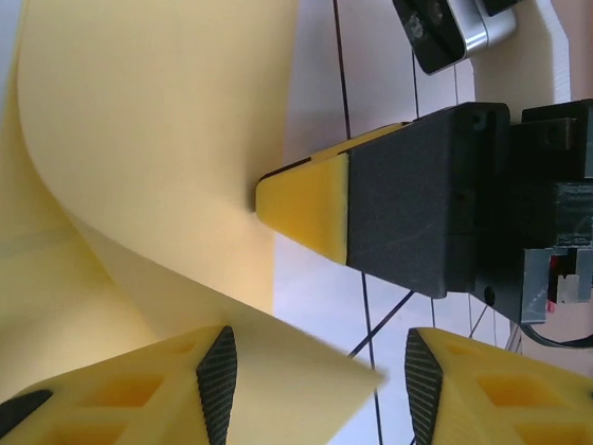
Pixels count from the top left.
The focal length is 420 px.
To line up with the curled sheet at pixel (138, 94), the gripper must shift left.
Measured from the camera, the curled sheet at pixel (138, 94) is one hundred eighteen millimetres away.
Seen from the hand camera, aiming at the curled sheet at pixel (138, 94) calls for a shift up.
